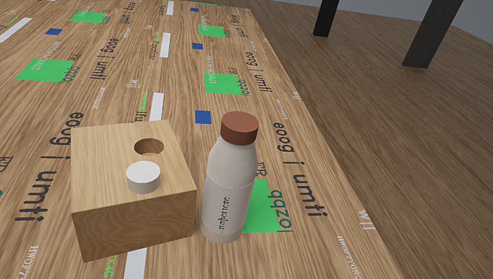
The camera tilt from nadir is 54 degrees.
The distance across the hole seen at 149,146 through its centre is 2.8 cm.
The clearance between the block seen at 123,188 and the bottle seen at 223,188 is 1.0 cm.
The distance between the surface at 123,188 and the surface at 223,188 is 8.3 cm.
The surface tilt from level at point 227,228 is 90 degrees.
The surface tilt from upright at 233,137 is 0 degrees.
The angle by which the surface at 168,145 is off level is 0 degrees.
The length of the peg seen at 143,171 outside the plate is 1.3 cm.
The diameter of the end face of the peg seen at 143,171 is 2.7 cm.
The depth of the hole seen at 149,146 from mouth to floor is 1.9 cm.
